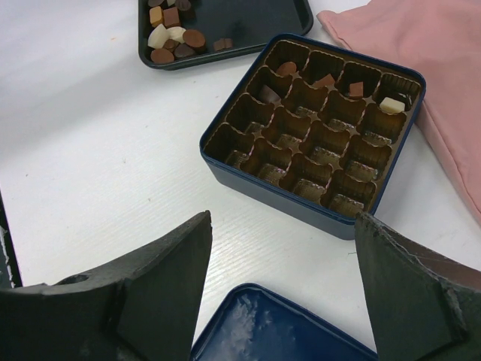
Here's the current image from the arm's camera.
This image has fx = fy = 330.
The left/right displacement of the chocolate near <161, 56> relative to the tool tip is 16.4 centimeters to the left.
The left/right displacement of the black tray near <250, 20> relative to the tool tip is 4.9 centimeters to the left.
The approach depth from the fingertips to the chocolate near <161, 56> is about 32.2 centimeters.
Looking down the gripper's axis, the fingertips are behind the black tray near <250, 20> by 39.8 centimeters.
